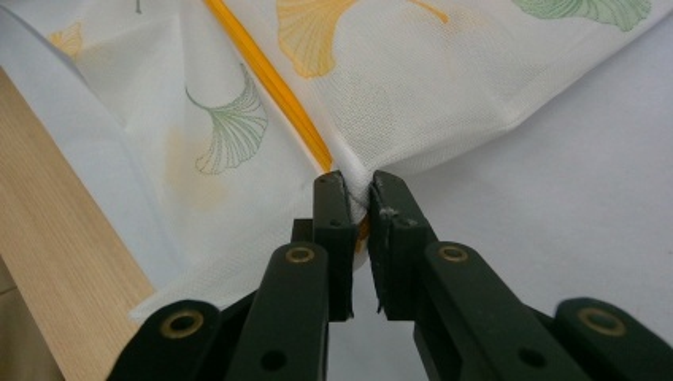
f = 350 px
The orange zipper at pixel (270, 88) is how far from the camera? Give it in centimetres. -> 16.1 centimetres
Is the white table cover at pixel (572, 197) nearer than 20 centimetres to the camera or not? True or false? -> true
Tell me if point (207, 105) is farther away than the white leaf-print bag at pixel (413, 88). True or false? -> true
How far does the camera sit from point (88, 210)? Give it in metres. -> 0.212 metres
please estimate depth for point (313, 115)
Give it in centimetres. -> 13.9 centimetres
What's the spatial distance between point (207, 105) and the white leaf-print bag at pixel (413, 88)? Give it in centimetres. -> 10.9 centimetres
